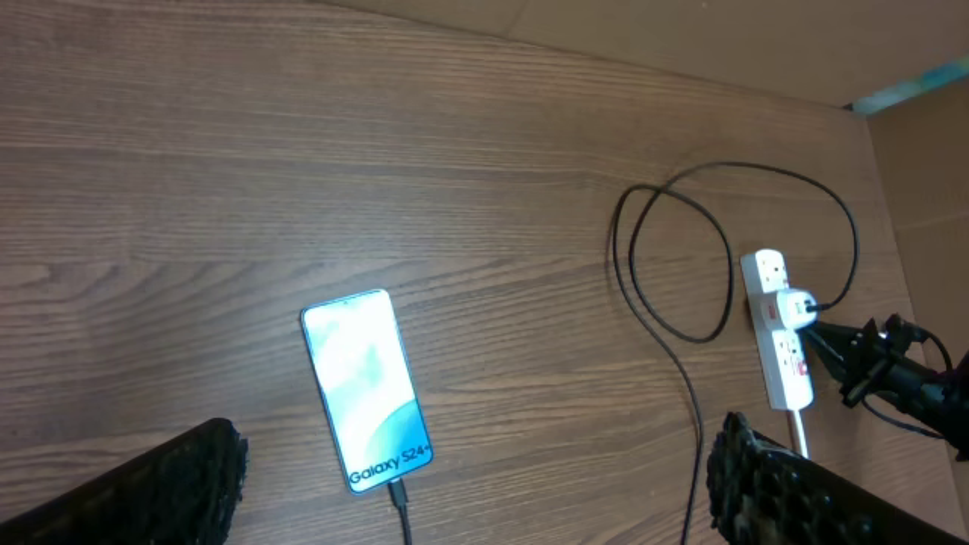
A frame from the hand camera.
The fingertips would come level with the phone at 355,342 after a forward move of 27.8 cm.
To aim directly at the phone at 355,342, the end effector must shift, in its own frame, down.
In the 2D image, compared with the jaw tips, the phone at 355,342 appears higher.
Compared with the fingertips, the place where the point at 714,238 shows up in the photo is higher.
